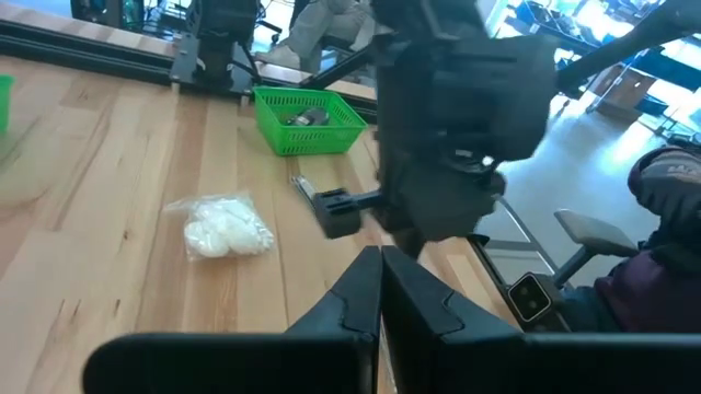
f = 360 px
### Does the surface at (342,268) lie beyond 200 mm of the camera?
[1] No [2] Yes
[2]

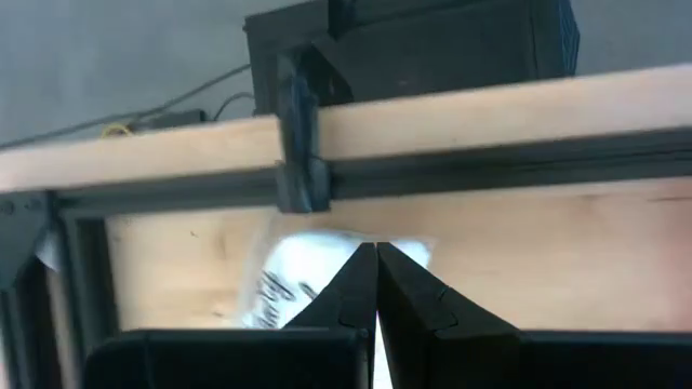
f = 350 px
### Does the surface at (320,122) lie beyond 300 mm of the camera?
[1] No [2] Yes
[1]

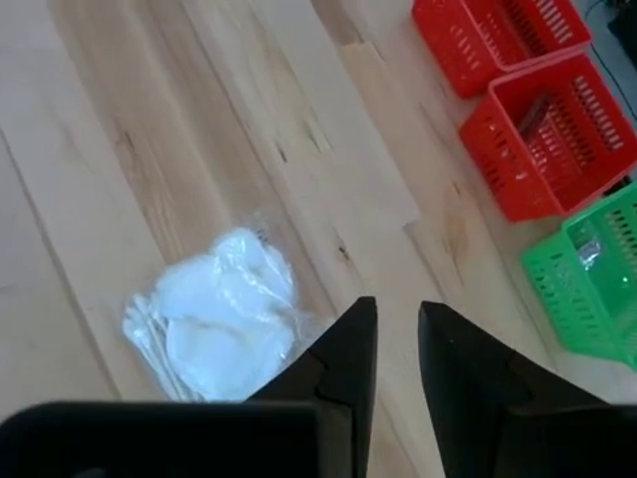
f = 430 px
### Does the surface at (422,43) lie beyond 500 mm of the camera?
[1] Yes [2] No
[2]

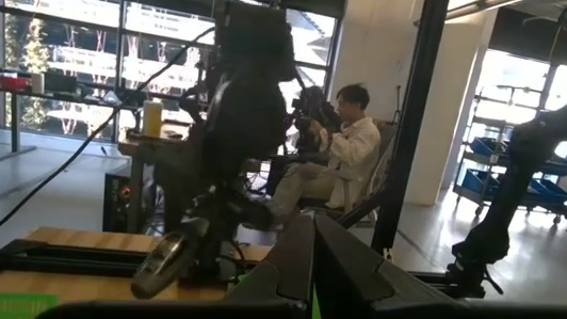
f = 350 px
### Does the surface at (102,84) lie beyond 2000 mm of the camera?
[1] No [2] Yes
[2]

